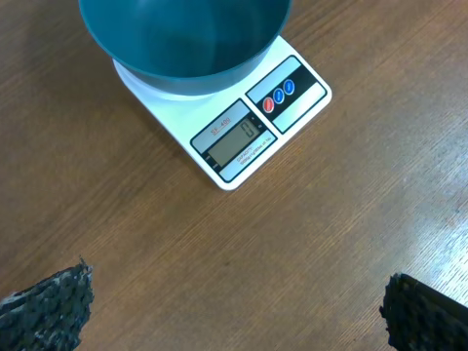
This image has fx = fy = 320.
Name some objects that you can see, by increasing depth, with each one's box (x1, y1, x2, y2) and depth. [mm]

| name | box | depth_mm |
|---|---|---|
| teal bowl | [79, 0, 292, 95] | 308 |
| white digital kitchen scale | [114, 36, 332, 190] | 309 |

